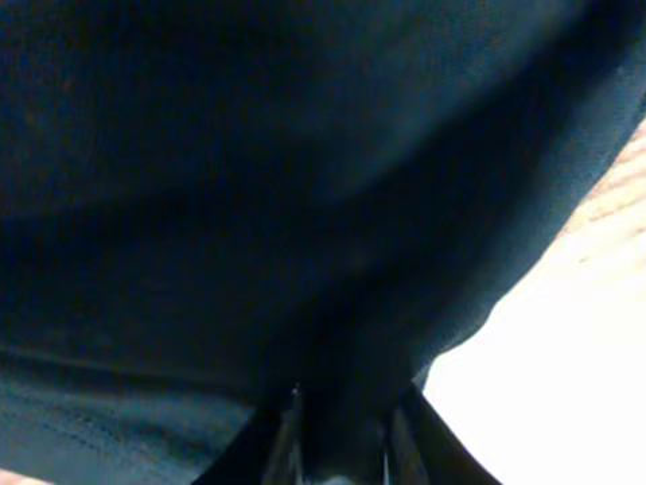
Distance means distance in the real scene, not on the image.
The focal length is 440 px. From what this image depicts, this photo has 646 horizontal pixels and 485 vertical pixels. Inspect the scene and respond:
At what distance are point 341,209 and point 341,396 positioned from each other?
0.141ft

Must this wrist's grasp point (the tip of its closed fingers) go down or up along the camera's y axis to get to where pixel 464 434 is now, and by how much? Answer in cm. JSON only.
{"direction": "down", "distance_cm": 1.9}

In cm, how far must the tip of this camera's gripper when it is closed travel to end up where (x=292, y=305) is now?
2.2

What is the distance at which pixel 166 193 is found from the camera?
0.300ft

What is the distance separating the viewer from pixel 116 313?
0.317 feet

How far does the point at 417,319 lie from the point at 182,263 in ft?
0.181

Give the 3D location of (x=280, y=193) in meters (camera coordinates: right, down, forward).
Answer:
(-0.009, -0.010, 0.094)

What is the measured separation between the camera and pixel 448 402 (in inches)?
4.52

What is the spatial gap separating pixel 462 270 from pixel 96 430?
0.307ft

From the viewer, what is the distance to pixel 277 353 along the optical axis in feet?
0.338

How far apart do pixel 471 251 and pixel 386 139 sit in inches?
1.27

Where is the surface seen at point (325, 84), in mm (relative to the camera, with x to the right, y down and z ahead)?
(0, -31, 86)

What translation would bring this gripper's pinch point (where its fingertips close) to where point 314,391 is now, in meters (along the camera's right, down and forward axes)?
(-0.004, 0.001, 0.008)

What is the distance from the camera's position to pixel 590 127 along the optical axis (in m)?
0.094

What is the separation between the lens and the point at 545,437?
0.124m

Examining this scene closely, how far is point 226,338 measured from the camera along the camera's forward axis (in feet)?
0.332

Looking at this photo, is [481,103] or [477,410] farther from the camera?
[477,410]

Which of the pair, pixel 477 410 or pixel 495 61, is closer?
pixel 495 61

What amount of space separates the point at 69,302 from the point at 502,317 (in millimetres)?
101

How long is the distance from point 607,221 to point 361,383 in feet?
0.236

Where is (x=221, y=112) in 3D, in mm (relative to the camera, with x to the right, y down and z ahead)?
(-20, -26, 87)

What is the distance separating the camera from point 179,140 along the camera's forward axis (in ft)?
0.290

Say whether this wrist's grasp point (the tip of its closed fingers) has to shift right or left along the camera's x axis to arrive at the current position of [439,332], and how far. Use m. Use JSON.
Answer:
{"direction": "right", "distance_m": 0.026}

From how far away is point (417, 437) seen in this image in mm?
66
